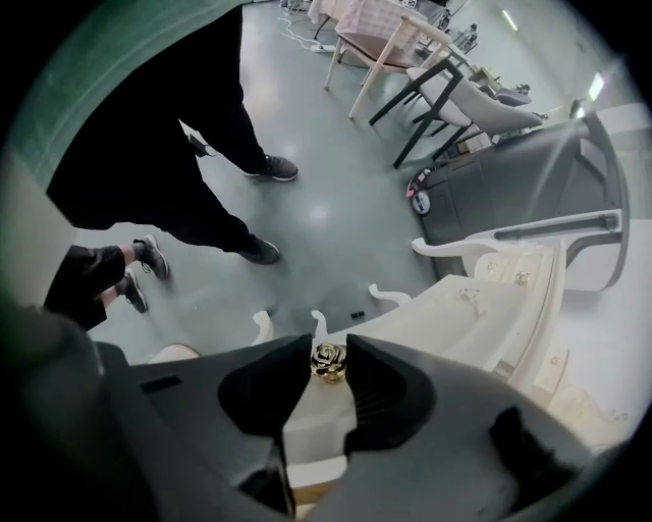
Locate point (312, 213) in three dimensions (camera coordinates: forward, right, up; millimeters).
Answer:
(759, -81, 241)

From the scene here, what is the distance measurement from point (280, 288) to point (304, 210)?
40.8 centimetres

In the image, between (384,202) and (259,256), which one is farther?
(384,202)

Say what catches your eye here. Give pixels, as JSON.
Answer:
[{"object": "gold rose knob", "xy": [329, 364]}]

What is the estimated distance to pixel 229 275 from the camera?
2.261 ft

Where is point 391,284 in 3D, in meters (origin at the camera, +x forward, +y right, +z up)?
(0.882, 0.382, -0.145)

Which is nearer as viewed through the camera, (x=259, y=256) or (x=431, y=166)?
(x=259, y=256)

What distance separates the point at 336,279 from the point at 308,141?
788 mm

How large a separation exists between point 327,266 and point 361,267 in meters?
0.19

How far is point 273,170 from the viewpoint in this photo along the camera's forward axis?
2.135 feet

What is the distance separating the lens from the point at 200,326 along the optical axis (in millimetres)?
660

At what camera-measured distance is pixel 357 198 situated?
0.81 meters

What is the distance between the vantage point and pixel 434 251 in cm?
71.7

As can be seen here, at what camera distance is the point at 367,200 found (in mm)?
819

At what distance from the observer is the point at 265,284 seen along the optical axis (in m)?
0.73

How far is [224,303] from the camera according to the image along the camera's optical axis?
27.10 inches

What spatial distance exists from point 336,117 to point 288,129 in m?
0.32

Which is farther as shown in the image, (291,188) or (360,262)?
(360,262)
